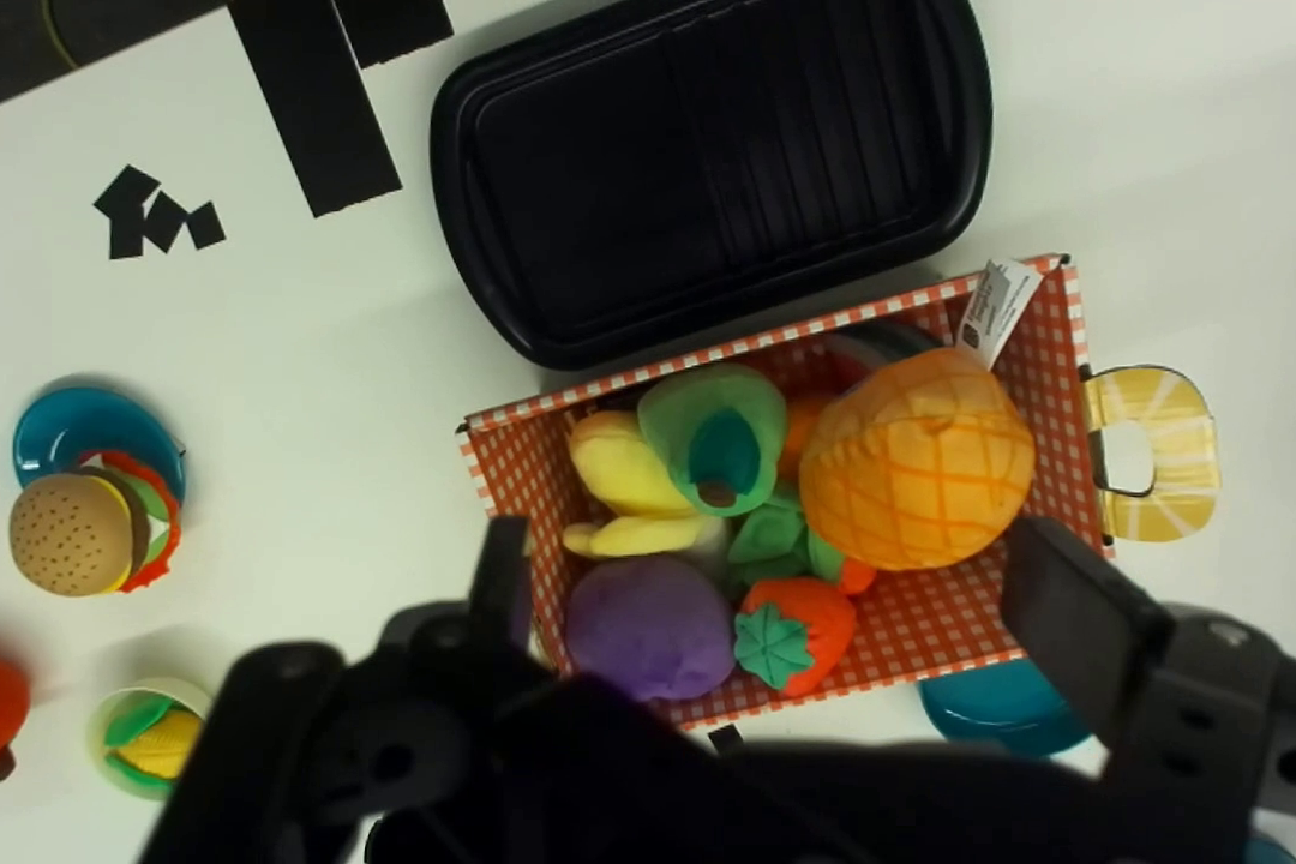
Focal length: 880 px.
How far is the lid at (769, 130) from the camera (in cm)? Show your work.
Physical span: about 25.9 cm
Endpoints: (446, 236), (985, 60)
Span in pixels = sqrt((985 - 446)^2 + (236 - 60)^2) = 567 px
Depth = focal length * physical span / span in pixels = 880 * 25.9 / 567 = 40.2 cm
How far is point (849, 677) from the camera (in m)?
0.414
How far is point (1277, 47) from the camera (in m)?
0.408
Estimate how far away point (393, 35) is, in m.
0.433
